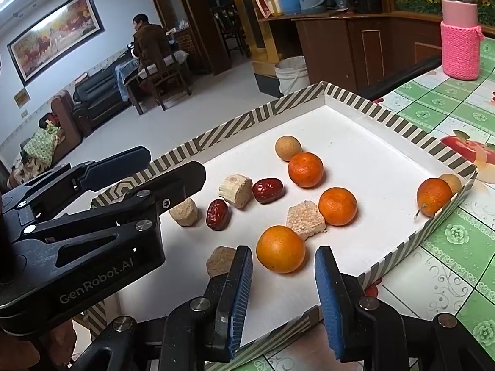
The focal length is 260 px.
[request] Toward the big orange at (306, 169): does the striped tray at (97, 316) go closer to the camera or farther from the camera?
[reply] farther
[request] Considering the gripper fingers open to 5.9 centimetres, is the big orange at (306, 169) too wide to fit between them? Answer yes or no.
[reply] no
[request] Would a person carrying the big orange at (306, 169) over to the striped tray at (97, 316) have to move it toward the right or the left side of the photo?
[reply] left
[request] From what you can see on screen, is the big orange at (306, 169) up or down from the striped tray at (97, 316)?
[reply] up
